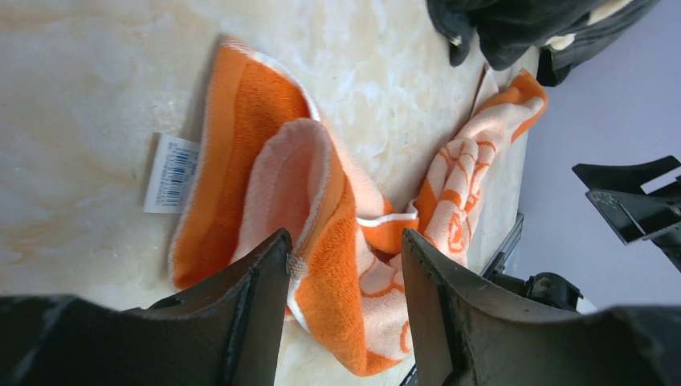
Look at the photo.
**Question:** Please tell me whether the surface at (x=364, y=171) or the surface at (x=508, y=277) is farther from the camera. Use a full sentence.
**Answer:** As for the surface at (x=364, y=171) and the surface at (x=508, y=277), the farther away is the surface at (x=508, y=277).

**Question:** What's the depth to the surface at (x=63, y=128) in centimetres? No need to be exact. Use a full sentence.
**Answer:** The surface at (x=63, y=128) has a depth from the camera of 12 cm.

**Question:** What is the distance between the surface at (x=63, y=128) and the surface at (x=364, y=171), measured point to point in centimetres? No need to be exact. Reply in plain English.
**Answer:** Straight-line distance, the surface at (x=63, y=128) to the surface at (x=364, y=171): 19 cm.

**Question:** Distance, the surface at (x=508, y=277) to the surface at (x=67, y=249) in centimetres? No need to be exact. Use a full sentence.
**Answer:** The distance of the surface at (x=508, y=277) from the surface at (x=67, y=249) is about 71 cm.

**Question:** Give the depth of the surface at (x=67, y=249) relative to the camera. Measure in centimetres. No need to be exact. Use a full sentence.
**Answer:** The distance from the camera to the surface at (x=67, y=249) comes out to 13 cm.

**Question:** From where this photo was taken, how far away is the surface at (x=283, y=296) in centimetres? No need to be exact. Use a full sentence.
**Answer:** The distance from the camera to the surface at (x=283, y=296) comes out to 13 cm.

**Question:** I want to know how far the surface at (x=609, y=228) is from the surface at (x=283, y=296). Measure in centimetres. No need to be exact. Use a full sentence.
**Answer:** The Euclidean distance from the surface at (x=609, y=228) to the surface at (x=283, y=296) measures 97 cm.

